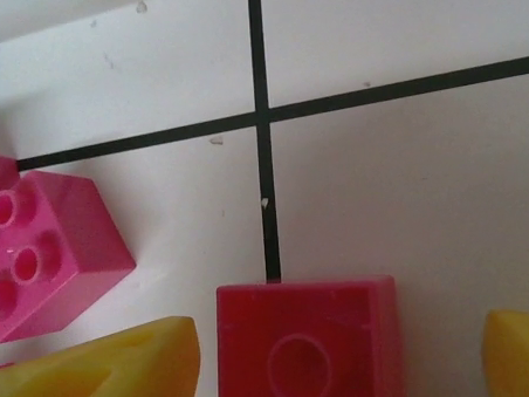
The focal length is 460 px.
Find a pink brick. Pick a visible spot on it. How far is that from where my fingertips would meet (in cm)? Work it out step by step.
Where the fingertips would meet: at (338, 339), depth ~ 9.3 cm
Pink brick: at (46, 251), depth ~ 10.8 cm
Ahead = object depth - fingertip depth = 10.8 - 9.3 = 1.5 cm
Right of the fingertips ~ -6.8 cm
Down from the fingertips ~ -1.5 cm
Straight-line distance = sqrt(ahead**2 + right**2 + down**2) = sqrt(1.5**2 + (-6.8)**2 + (-1.5)**2) = 7.1 cm
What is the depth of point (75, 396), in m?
0.072
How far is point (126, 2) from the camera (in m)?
0.112
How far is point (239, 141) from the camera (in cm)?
12.0
